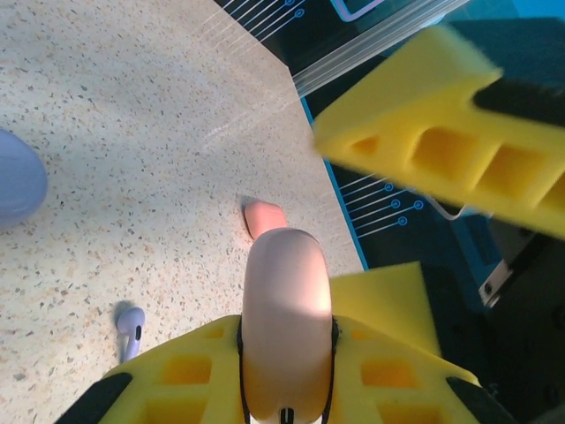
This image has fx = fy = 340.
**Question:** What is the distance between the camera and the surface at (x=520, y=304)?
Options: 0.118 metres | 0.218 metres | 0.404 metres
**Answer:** 0.118 metres

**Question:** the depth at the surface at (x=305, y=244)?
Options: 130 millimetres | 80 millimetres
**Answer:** 80 millimetres

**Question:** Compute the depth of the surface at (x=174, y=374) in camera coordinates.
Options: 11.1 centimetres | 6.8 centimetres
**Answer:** 6.8 centimetres

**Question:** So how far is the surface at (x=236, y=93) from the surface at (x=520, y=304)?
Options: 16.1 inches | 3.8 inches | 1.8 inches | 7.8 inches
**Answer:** 16.1 inches

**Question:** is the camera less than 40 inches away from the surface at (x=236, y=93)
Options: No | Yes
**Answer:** Yes

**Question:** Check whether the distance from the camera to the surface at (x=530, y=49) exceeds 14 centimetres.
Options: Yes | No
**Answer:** No

